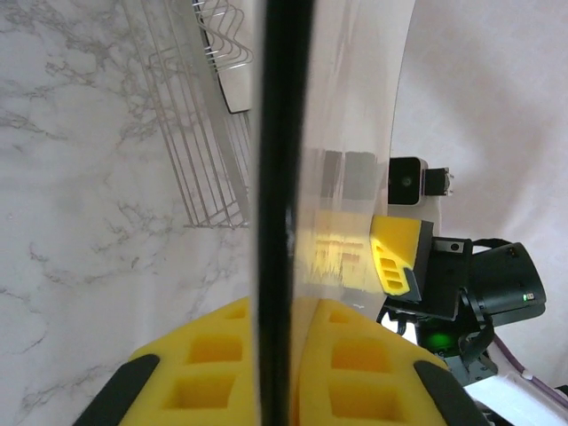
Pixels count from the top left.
Comparing how far the point at (221,277) and the point at (130,214) are from the camera, the nearer is the point at (130,214).
From the viewpoint of this photo, the point at (25,220) is 260 millimeters away.
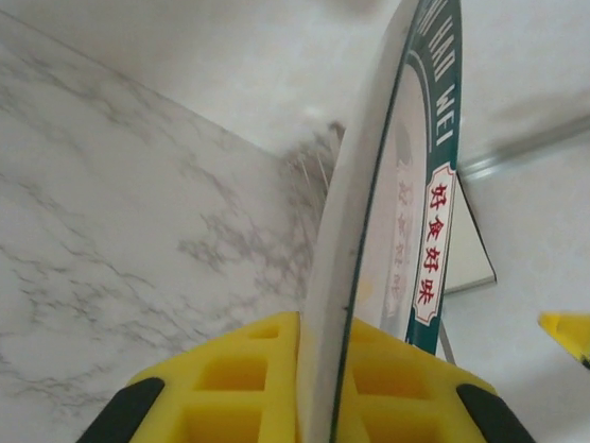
Comparing how far the point at (108,169) and the point at (265,196) are from the camera, the nearer is the point at (108,169).
From the viewpoint of this photo, the point at (109,279) is 318 millimeters away.
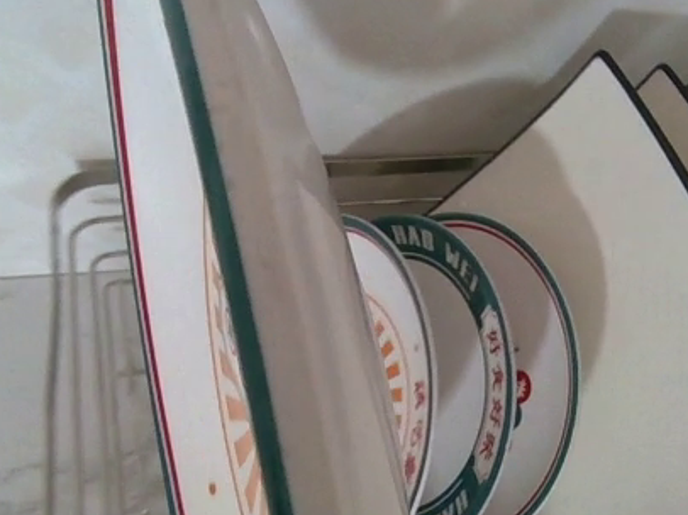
Comparing how far the point at (431,155) and the point at (297,507) are from the camera, the nearer is the point at (297,507).
From the viewpoint of this photo, the point at (19,51) is 298 millimeters away.
